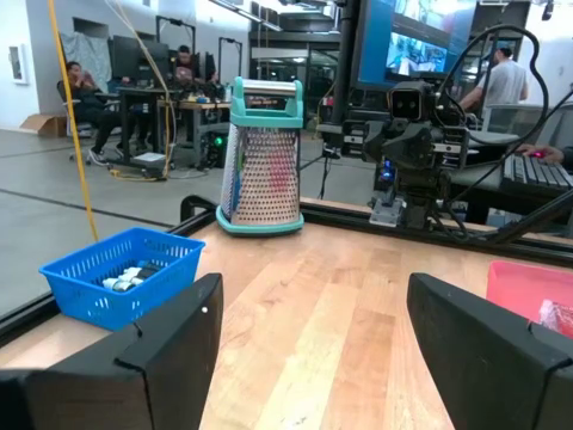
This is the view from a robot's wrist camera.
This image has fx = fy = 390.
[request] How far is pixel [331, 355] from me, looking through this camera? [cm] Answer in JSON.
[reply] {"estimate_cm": 38.9}
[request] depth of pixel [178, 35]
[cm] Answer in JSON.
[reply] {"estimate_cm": 497.1}
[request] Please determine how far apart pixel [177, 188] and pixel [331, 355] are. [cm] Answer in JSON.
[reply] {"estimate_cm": 379.3}
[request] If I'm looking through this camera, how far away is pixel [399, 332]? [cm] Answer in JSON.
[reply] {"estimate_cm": 43.7}
